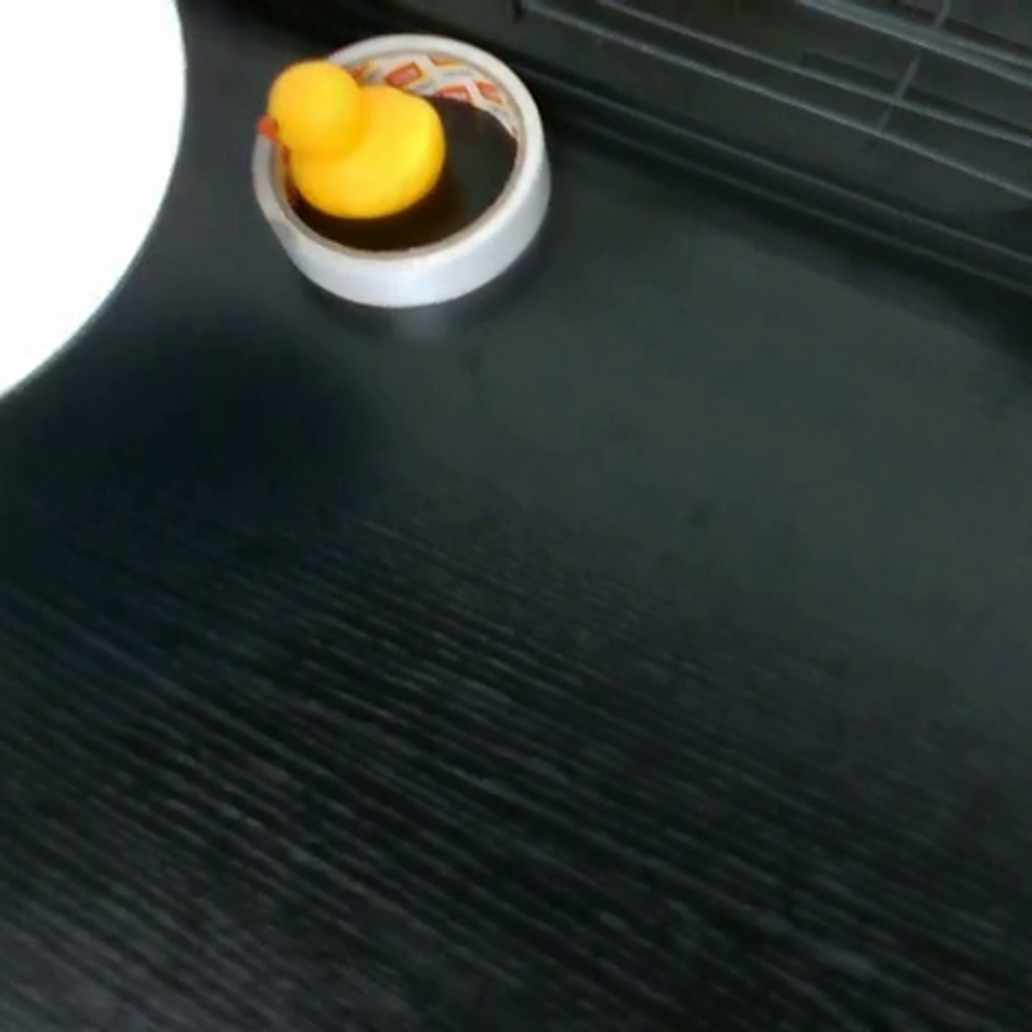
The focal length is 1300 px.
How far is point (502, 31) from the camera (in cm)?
44.1
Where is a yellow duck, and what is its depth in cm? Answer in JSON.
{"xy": [364, 145], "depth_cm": 41.9}
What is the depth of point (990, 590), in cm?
37.3
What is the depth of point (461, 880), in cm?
34.9
